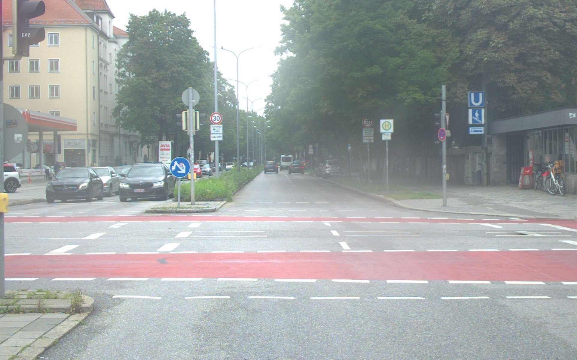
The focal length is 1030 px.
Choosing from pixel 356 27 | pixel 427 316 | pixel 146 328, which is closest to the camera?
pixel 146 328

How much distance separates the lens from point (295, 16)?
73.3 metres

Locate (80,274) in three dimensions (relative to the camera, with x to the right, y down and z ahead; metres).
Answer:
(-2.76, 1.31, 13.78)

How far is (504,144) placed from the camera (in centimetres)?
4782

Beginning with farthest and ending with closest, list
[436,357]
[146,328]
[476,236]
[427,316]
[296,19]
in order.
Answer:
[296,19]
[476,236]
[427,316]
[146,328]
[436,357]

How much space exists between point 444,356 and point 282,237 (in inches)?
475

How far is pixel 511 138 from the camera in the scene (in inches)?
1883

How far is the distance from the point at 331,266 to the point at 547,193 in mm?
25380

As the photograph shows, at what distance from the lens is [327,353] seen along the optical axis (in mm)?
8184

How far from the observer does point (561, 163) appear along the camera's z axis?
38902 millimetres

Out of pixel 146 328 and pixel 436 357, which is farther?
pixel 146 328

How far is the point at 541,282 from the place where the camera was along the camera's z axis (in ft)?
41.8

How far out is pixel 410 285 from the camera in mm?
12493

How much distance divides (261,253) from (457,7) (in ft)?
114

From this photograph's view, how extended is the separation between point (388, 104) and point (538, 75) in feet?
24.5

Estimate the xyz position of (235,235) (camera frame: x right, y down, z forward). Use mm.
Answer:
(-1015, 1166, 20340)

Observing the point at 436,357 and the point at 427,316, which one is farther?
the point at 427,316

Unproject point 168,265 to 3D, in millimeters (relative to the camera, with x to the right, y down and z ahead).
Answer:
(-1706, 1287, 14909)

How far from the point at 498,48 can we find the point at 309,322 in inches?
1522

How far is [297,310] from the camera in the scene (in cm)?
1049

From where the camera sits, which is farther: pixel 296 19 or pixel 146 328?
pixel 296 19

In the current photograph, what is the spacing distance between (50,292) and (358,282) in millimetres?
3867

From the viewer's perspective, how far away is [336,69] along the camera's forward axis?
4742 centimetres
